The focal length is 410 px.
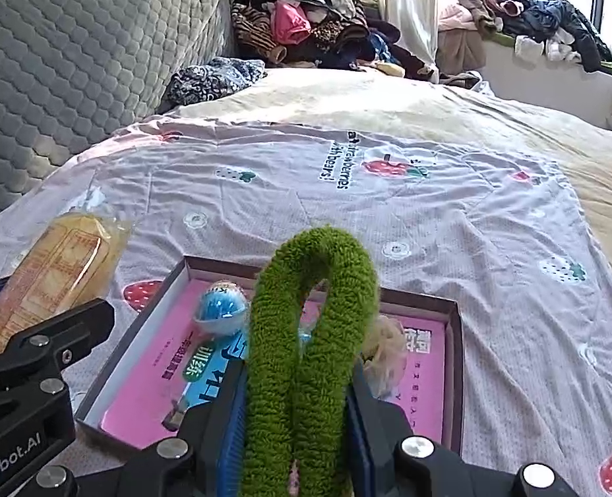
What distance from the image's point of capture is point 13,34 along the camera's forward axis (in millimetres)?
591

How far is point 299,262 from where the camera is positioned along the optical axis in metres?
0.122

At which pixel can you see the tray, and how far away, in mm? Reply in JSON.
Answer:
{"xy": [452, 379], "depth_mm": 338}

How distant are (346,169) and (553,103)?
2.383 meters

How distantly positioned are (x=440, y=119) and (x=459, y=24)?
160.4cm

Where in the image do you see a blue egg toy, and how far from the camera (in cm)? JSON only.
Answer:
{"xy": [225, 310], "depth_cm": 35.7}

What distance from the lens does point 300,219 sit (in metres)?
0.550

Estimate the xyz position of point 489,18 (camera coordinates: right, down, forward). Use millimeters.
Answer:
(1175, -1482, 2102)

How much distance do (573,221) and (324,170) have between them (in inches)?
17.39

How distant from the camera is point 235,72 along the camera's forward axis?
1240 millimetres

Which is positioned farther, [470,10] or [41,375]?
[470,10]

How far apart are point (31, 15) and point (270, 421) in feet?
3.190

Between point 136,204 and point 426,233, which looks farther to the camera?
point 136,204

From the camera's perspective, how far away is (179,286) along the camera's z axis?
0.435 m

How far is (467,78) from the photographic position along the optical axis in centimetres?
200.4

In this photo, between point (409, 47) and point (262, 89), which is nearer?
point (262, 89)

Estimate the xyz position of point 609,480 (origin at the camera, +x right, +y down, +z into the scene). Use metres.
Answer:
(0.272, 0.200, 0.238)

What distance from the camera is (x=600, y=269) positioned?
47.3 centimetres

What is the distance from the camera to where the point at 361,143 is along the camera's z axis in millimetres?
803
